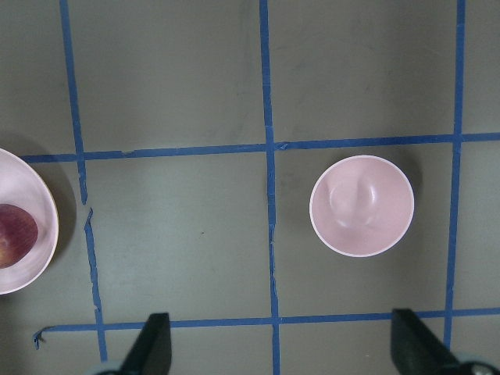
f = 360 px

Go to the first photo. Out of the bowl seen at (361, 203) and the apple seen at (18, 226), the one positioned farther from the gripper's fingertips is the apple.
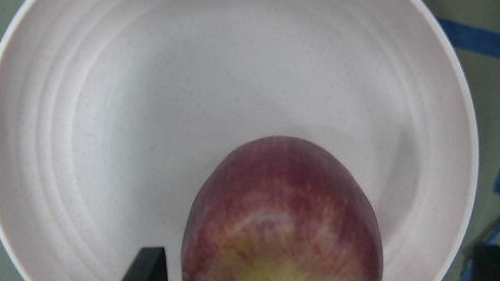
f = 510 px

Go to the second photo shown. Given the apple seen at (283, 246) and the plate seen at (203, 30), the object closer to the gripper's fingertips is the apple.
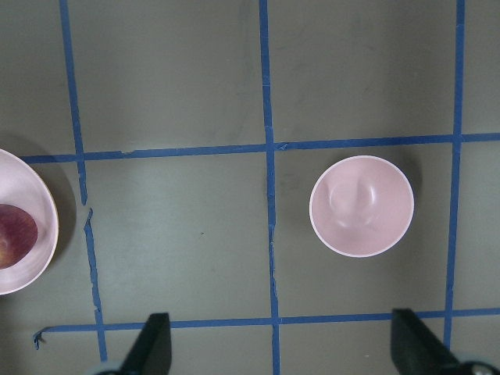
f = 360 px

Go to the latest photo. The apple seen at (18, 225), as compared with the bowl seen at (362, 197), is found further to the left in the image.
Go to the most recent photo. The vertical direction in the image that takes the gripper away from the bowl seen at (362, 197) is down.
